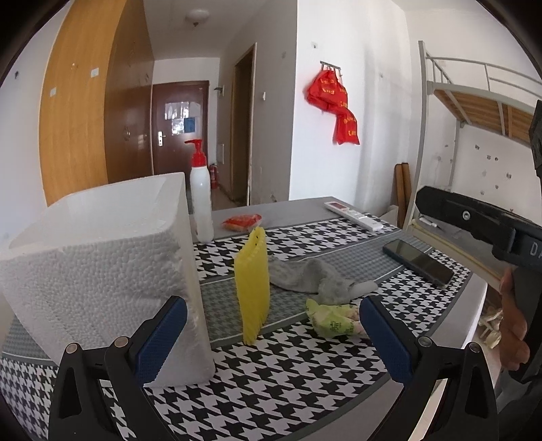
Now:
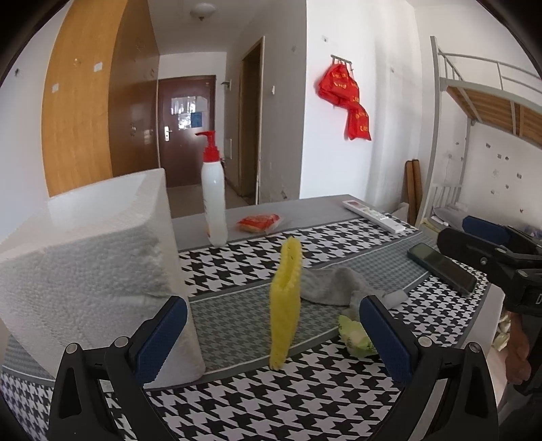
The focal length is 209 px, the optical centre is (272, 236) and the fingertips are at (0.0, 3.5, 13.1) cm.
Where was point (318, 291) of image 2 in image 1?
[290, 280]
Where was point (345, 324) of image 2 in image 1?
[311, 306]
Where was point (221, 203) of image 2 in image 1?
[207, 203]
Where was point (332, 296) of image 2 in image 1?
[303, 284]
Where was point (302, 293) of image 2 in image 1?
[275, 281]
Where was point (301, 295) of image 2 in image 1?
[274, 282]
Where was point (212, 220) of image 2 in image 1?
[200, 219]
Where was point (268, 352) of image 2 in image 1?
[242, 330]
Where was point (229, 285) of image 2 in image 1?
[212, 275]
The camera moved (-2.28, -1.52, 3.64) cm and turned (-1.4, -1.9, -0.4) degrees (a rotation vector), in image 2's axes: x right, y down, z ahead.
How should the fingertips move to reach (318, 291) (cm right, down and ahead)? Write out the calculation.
Same point in image 1: (290, 280)
Lens distortion: too large to triangulate
Estimated depth ≈ 25.7 cm
Right of the camera ≈ 5.8 cm
Down from the camera ≈ 7.2 cm
From the fingertips = (right, down, depth) - fingertips = (5.8, 7.2, 25.7) - (0.0, 3.5, 13.1) = (5.8, 3.7, 12.6) cm
Would the fingertips close on that exact spot? no
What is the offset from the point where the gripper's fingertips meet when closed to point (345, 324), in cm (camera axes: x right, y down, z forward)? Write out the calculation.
Same point in image 1: (311, 306)
Lens distortion: too large to triangulate
Estimated depth ≈ 19.4 cm
Right of the camera ≈ 7.5 cm
Down from the camera ≈ 9.1 cm
From the fingertips = (right, down, depth) - fingertips = (7.5, 9.1, 19.4) - (0.0, 3.5, 13.1) = (7.5, 5.6, 6.3) cm
Would the fingertips close on that exact spot? no
